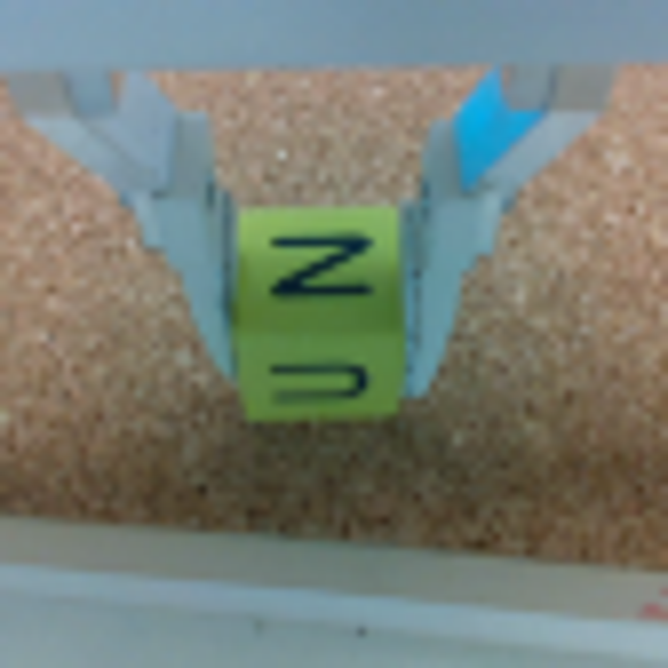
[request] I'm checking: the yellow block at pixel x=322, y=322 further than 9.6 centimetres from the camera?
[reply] yes
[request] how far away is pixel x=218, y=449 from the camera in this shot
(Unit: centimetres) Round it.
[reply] roughly 21 centimetres
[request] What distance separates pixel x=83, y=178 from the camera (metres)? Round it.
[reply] roughly 0.26 metres
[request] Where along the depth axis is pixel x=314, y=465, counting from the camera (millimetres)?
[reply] roughly 210 millimetres
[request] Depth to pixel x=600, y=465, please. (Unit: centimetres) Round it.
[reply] roughly 21 centimetres
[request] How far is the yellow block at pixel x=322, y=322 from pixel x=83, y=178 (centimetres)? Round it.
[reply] roughly 12 centimetres
